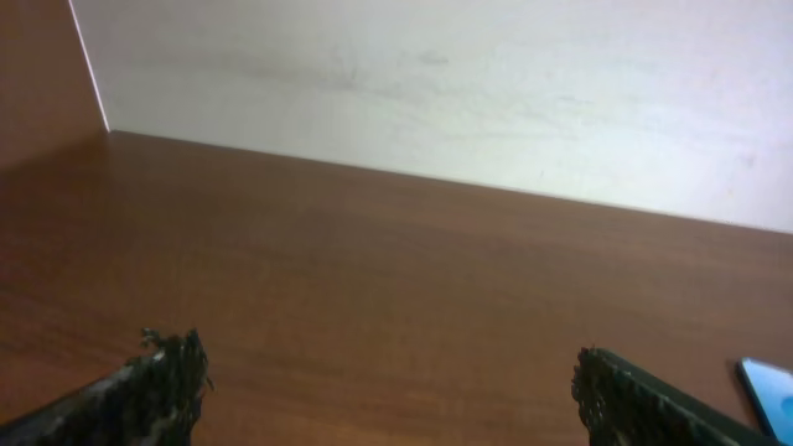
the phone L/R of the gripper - right
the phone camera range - 32.6 centimeters
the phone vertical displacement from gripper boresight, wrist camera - 18.5 centimeters down
